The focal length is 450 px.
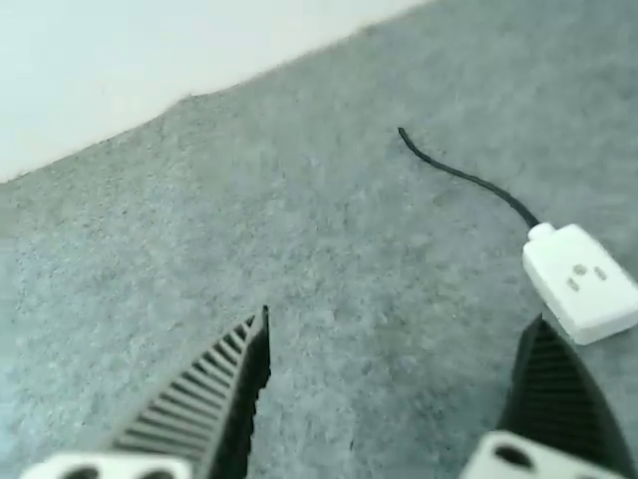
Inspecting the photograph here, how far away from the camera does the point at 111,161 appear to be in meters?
0.422

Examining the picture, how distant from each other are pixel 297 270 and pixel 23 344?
0.654 feet

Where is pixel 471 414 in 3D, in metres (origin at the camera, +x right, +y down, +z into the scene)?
(0.068, 0.077, 0.198)

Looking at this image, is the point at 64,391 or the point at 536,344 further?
the point at 64,391

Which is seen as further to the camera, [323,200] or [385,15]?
[385,15]

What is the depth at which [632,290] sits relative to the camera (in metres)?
0.189

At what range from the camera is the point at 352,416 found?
0.213 metres

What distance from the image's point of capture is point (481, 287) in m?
0.231

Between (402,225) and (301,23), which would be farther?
(301,23)

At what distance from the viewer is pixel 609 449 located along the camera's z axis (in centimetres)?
7.7

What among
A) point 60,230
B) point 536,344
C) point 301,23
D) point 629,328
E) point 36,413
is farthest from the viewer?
point 301,23

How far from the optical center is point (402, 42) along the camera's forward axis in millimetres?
392

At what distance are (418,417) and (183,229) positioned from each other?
21.0 centimetres

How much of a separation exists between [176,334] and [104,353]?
5.0 centimetres

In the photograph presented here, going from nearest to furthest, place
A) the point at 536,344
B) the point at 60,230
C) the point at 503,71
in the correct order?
the point at 536,344, the point at 503,71, the point at 60,230

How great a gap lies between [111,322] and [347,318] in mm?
160

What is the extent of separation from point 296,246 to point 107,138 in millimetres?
281

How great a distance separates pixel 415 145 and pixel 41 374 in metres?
0.287

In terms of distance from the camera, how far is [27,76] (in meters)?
0.405

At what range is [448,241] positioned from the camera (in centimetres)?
25.4

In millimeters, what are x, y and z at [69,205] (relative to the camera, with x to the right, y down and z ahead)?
(-217, -30, 397)

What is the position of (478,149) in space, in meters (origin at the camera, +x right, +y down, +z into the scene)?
(0.103, -0.058, 0.288)

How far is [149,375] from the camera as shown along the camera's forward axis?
26.1cm
